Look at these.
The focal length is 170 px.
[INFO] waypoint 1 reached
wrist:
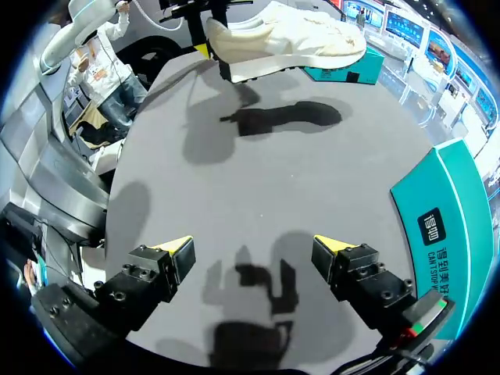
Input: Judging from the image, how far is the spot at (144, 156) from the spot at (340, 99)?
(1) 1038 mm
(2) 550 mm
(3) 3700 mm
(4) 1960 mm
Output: 2
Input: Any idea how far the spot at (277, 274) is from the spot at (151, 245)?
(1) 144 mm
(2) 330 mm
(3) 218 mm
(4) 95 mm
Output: 3
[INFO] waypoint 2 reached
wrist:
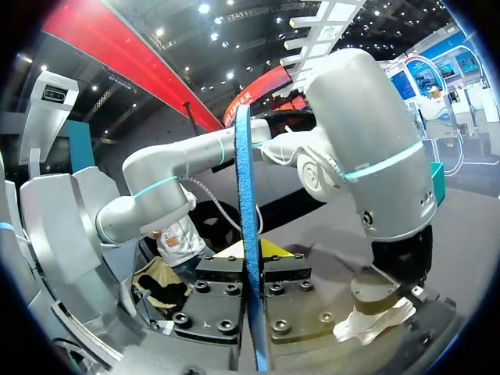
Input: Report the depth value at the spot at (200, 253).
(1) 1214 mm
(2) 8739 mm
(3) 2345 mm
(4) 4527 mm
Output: 1
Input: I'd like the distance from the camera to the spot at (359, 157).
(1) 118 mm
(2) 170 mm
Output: 1
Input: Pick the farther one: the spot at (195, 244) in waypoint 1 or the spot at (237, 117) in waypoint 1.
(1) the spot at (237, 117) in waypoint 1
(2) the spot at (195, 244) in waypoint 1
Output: 1
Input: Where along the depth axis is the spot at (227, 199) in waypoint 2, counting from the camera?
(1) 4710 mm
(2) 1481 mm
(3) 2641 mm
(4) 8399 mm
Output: 3
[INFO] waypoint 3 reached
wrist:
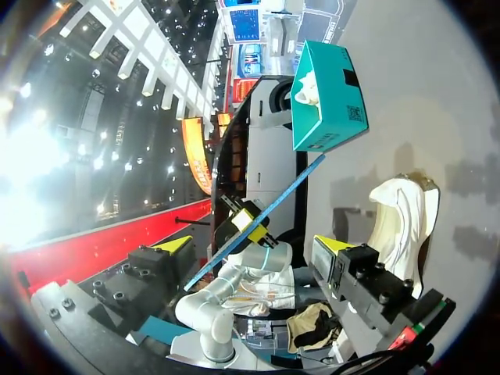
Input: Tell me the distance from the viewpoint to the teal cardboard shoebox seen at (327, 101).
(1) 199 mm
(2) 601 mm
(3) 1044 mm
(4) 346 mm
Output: 4
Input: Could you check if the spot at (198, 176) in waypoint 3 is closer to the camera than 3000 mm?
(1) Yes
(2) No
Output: 2
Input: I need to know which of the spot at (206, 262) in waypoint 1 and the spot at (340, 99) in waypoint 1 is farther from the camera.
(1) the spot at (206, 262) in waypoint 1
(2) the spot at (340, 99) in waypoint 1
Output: 2
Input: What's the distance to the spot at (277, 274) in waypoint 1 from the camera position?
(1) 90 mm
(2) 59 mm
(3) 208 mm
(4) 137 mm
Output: 3
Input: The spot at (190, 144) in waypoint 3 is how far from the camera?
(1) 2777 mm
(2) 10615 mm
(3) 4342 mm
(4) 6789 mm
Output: 4
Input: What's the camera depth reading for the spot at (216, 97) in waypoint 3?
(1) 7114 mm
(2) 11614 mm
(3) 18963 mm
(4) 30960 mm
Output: 1
